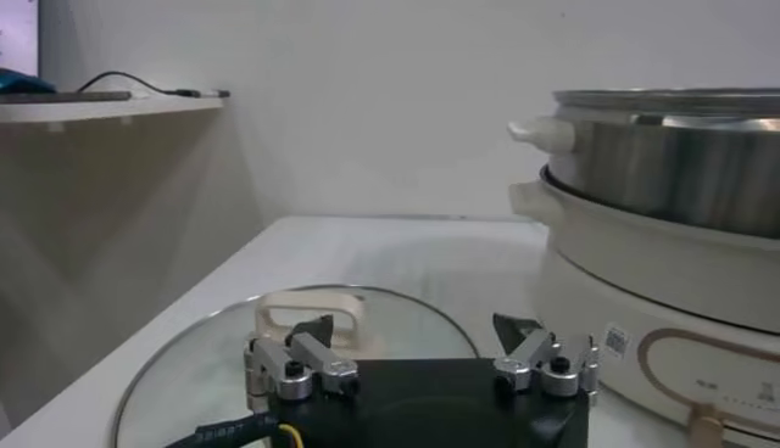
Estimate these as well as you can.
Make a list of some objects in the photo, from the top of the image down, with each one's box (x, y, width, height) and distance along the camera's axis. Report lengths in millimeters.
- glass pot lid: [553, 88, 227, 29], 208 mm
- stainless steel steamer pot: [509, 89, 271, 150], 222 mm
- white electric cooker: [509, 90, 271, 357], 242 mm
- white wall shelf: [0, 97, 223, 27], 416 mm
- glass pot lid: [110, 285, 369, 163], 331 mm

